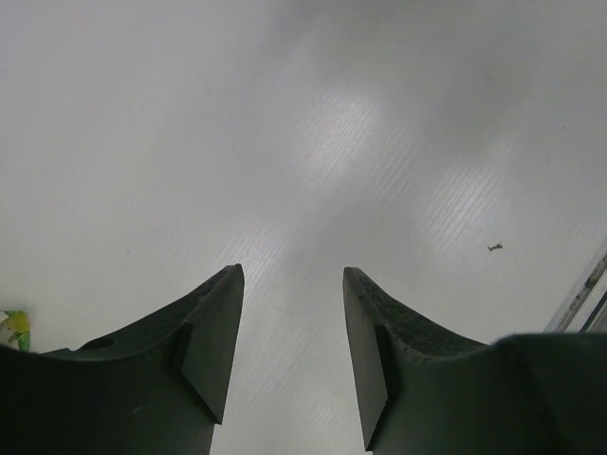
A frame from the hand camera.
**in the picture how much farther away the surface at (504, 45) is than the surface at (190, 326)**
214 mm

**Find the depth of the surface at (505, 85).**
299 mm

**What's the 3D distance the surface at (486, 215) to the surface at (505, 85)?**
107 mm

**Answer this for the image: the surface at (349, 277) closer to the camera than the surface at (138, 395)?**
no

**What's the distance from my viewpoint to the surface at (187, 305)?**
100 mm

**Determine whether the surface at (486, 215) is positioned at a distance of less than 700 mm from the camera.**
yes

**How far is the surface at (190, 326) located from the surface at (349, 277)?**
60 mm

